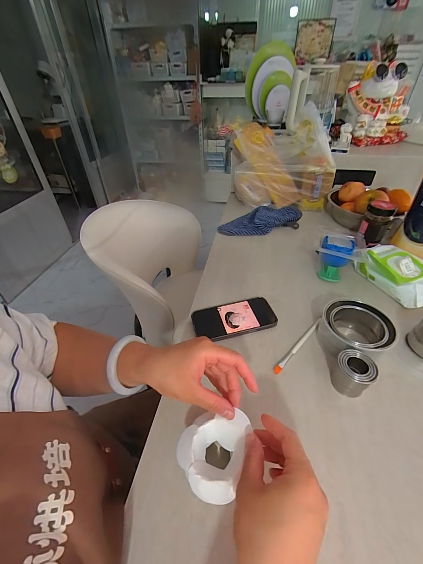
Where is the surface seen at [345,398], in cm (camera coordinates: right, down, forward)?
(20.5, 17.8, 38.5)

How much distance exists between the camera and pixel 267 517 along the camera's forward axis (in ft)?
0.657

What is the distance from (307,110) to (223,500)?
3.040ft

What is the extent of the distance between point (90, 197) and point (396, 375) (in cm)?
263.2

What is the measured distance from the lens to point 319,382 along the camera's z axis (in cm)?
40.3

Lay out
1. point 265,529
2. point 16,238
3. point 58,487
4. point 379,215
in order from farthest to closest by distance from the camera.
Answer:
point 16,238
point 379,215
point 58,487
point 265,529

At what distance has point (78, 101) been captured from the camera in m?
2.181

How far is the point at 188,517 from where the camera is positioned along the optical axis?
0.943ft

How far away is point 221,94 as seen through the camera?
216.3 cm

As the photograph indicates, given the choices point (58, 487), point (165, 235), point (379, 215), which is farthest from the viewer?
point (165, 235)

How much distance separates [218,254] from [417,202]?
1.510 ft

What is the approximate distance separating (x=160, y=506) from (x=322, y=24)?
9.898ft

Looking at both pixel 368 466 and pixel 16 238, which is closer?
pixel 368 466

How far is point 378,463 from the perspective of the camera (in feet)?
1.053

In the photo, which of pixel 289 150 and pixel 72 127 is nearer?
pixel 289 150

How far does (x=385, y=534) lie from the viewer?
0.892 feet

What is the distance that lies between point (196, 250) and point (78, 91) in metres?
2.108

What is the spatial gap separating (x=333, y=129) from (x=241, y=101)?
56.89 inches

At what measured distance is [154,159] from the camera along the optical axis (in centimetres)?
247.2

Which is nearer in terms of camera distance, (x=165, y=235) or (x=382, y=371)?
(x=382, y=371)

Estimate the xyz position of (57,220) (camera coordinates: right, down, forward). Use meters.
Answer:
(-1.138, -0.457, 1.866)

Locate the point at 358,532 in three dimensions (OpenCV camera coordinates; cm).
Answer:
(15.9, 27.2, 27.4)

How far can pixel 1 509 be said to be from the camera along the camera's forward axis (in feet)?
0.624
